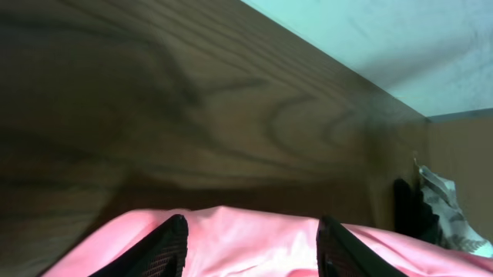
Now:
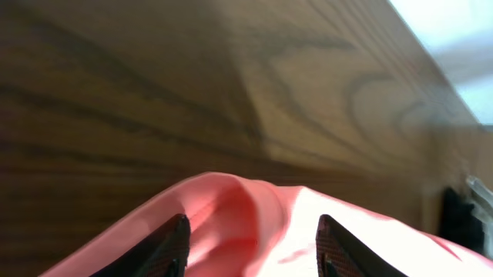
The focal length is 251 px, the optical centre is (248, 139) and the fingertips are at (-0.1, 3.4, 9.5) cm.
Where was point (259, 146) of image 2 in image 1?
[182, 181]
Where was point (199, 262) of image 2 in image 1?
out of view
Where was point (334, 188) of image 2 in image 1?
[265, 201]
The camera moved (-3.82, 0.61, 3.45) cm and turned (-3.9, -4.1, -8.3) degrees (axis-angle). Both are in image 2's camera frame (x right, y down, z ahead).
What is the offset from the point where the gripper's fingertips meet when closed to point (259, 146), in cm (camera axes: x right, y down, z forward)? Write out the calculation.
In image 1: (182, 181)
Lens distortion: small
Corrected for the turn = (182, 181) rotated by (3.9, 4.1, 8.3) degrees = (197, 155)
Parallax in x = 197 − 259 = -62 px
Pixels from centre = 197 − 248 = -51 px
Depth = (focal length × move right − pixels from centre × move ahead) ÷ parallax = (251 × (-3.82) − (-51) × 3.45) ÷ (-62) = (-958.82 − (-175.95)) ÷ (-62) = -782.87 ÷ (-62) = 12.6 cm
Right of the camera = (x − centre x) × depth ÷ focal length = (259 − 248) × 12.6 ÷ 251 = 0.6 cm
Down from the camera = (y − centre y) × depth ÷ focal length = (146 − 139) × 12.6 ÷ 251 = 0.4 cm
Offset = (right, down, depth) − fingertips = (0.6, 0.4, 12.6) − (-0.1, 3.4, 9.5) = (0.7, -3.0, 3.1) cm
Would closing now pinch that exact spot? no
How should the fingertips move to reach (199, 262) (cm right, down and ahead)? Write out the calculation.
In image 1: out of view, so can't triangulate
Estimated depth ≈ 10.0 cm
Right of the camera = (x − centre x) × depth ÷ focal length = (199 − 248) × 10.0 ÷ 251 = -2.0 cm
Down from the camera = (y − centre y) × depth ÷ focal length = (262 − 139) × 10.0 ÷ 251 = 4.9 cm
Offset = (right, down, depth) − fingertips = (-2.0, 4.9, 10.0) − (-0.1, 3.4, 9.5) = (-1.9, 1.5, 0.5) cm
Would closing now pinch that exact spot? maybe
